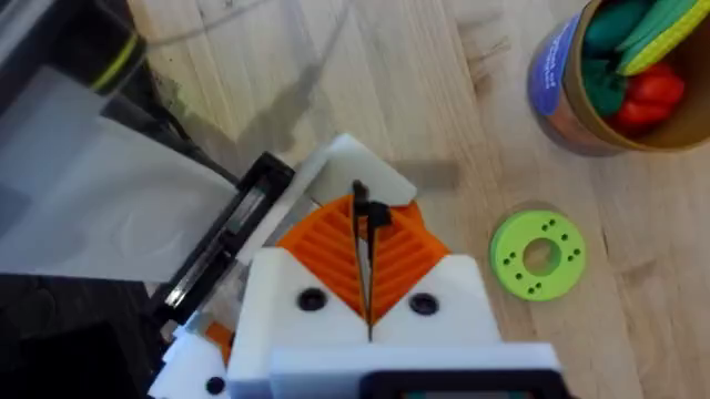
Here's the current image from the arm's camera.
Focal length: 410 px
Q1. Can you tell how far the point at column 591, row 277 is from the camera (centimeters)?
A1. approx. 41.2 cm

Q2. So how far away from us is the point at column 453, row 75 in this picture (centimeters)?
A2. approx. 39.0 cm

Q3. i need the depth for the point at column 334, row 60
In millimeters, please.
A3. approx. 384 mm

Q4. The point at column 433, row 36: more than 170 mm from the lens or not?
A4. yes

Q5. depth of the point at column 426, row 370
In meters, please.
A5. approx. 0.100 m

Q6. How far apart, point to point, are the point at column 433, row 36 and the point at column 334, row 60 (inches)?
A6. approx. 3.8 in

